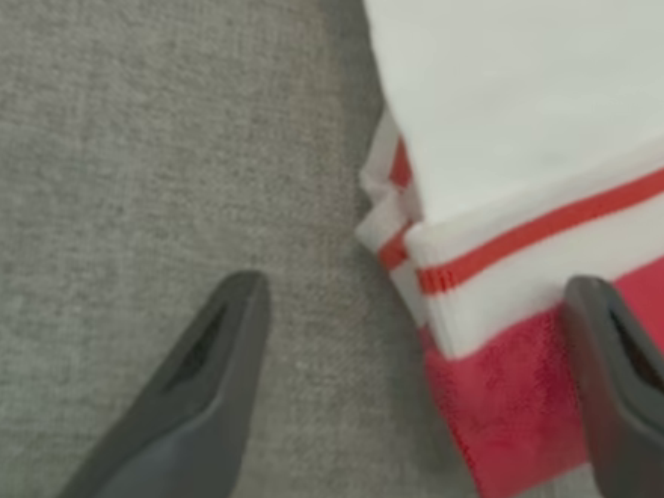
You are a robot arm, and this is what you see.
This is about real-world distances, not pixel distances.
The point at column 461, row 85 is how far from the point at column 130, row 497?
~8.2 cm

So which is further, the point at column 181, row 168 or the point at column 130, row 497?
The point at column 181, row 168

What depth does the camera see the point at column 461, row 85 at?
~12.2 cm

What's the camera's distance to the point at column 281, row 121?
~11.7 cm

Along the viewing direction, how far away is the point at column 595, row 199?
~11.5 cm

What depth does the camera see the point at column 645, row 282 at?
~11.6 cm

